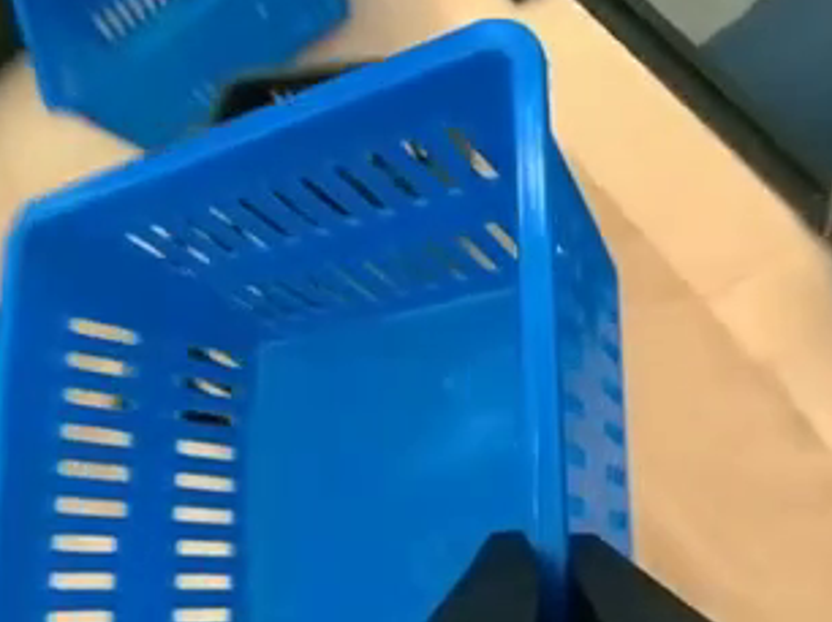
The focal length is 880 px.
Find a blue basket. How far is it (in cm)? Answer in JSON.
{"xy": [183, 23], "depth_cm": 38.4}
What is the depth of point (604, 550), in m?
0.101
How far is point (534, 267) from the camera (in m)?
0.113
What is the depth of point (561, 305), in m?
0.116
